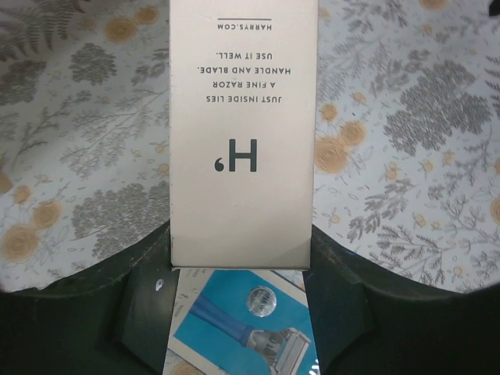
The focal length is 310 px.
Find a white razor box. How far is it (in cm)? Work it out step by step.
Pixel: (244, 55)
Opposite edges: (170, 134), (314, 134)
Size in the image = 314 − 170 = 144 px
Physical size ≈ 5.7 cm
Distance from the camera = focal length × physical size / size in the image = 310 × 5.7 / 144 = 12.3 cm
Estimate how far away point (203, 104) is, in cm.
12.2
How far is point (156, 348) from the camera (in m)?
0.10
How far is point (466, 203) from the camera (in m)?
0.36
